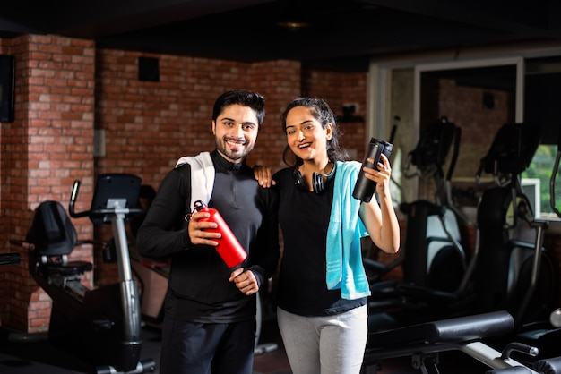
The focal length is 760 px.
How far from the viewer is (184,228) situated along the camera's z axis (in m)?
2.54

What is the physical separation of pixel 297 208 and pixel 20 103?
160 inches

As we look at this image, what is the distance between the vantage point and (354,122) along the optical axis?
841 cm

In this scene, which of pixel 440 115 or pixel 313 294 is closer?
pixel 313 294

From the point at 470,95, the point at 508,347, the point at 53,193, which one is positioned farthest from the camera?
the point at 470,95

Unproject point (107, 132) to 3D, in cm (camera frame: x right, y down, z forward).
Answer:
(-156, -49, 682)

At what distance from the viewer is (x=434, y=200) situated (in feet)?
25.0

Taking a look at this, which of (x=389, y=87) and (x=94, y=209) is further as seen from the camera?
(x=389, y=87)

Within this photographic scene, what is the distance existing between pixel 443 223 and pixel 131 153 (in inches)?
114

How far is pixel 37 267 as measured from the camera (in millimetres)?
5547

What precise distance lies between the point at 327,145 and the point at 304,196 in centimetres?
21

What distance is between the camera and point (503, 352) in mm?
3016

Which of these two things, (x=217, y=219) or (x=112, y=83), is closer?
(x=217, y=219)

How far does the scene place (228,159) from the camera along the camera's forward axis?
262 centimetres

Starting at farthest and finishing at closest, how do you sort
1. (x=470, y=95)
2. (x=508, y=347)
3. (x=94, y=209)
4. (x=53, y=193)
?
(x=470, y=95) → (x=53, y=193) → (x=94, y=209) → (x=508, y=347)

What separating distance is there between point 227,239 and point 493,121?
5565mm

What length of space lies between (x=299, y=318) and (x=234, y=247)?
1.22 feet

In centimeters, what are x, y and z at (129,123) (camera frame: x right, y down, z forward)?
(-138, -59, 696)

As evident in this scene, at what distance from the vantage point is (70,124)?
606 centimetres

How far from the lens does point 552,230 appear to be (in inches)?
258

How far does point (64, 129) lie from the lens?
6.03 metres

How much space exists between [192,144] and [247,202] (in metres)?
4.91

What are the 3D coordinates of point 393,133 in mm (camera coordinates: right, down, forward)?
(1097, -516, 7355)
